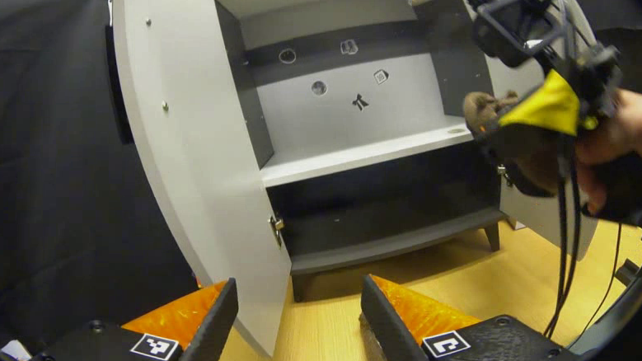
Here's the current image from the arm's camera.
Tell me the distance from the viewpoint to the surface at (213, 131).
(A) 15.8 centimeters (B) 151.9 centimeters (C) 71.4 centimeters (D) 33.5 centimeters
D

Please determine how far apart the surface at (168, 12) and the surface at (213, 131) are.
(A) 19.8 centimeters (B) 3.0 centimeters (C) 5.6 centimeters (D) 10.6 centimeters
A

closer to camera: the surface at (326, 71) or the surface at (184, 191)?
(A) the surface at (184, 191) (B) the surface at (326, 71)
A

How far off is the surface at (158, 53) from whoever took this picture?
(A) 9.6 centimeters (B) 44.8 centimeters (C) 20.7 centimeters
C

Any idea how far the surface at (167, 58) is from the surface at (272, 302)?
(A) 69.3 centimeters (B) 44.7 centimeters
B

